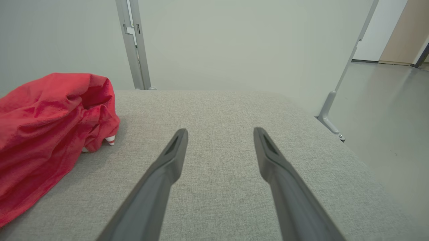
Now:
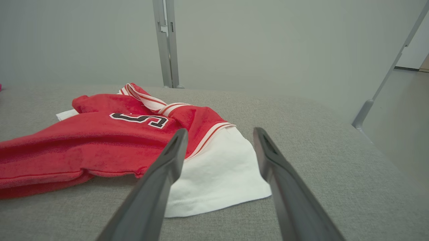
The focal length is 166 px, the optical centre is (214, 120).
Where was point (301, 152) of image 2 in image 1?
hidden
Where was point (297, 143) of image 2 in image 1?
hidden
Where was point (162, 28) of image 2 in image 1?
[128, 30]
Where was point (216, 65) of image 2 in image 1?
[187, 65]
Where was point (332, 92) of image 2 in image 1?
[298, 86]
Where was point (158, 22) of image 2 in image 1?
[123, 24]
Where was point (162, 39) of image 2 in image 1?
[129, 41]
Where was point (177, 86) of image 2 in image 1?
[149, 88]
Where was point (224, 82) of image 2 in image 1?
[197, 81]
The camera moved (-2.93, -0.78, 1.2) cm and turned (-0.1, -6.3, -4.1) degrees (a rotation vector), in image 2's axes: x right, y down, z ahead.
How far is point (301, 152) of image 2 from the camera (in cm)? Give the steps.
Match in image 1: hidden, so can't triangulate
Estimated depth ~ 26.4 cm
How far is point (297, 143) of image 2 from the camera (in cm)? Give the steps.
Match in image 1: hidden, so can't triangulate
Estimated depth ~ 28.2 cm
